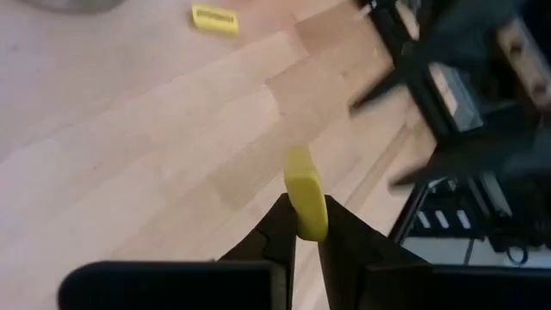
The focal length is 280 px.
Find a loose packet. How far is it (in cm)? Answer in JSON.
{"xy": [215, 20], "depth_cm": 30.4}
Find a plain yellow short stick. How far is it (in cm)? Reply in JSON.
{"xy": [303, 186], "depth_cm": 8.3}
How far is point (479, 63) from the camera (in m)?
0.148
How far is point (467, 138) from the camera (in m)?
0.526
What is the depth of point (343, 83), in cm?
43.0
